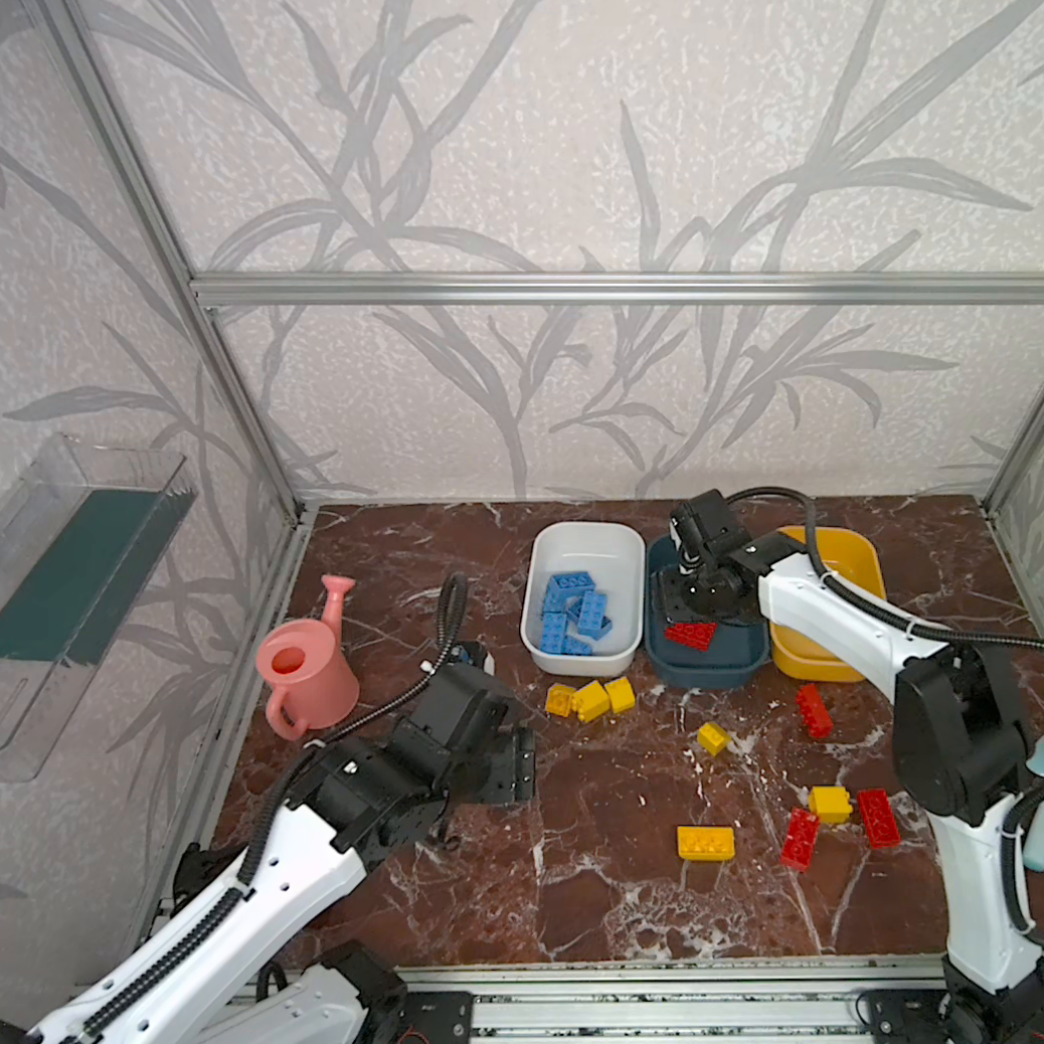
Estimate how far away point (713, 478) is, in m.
1.239
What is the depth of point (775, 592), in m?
0.685
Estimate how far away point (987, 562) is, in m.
1.159
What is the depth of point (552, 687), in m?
0.988
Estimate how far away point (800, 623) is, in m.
0.674
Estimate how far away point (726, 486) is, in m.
1.255
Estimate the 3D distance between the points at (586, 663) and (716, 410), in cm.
44.1
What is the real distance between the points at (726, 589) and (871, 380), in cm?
55.6
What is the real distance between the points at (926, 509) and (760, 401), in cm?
34.9
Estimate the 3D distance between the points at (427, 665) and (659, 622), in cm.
38.5
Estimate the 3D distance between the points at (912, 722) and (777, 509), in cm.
71.6
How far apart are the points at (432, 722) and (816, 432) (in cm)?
83.9
